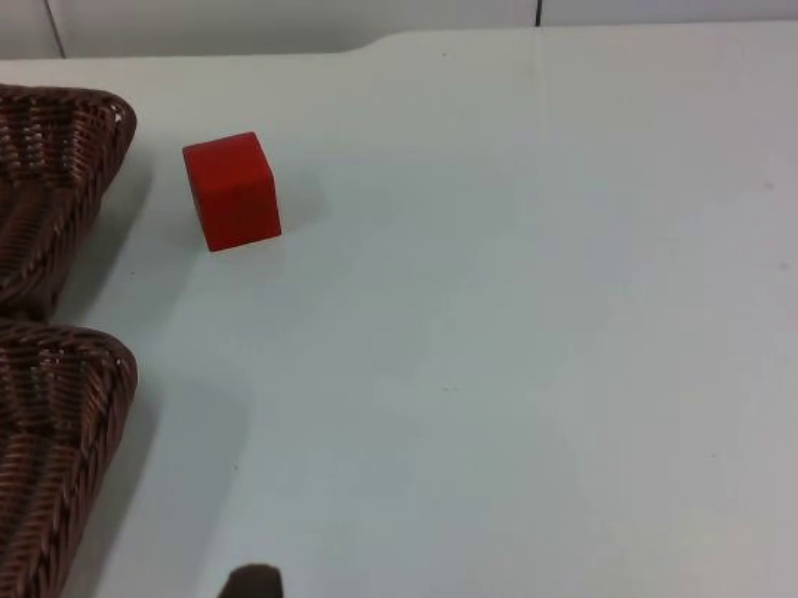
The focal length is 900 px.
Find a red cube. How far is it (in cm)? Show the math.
Pixel: (231, 191)
Endpoints: (221, 138), (247, 243)
Size in pixels = √((247 − 221)² + (243 − 138)²) = 108 px
True size ≈ 6.8 cm
Depth = focal length × true size / size in pixels = 900 × 6.8 / 108 = 56.7 cm
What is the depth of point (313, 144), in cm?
65.0
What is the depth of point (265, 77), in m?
0.712
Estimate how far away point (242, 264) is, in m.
0.574
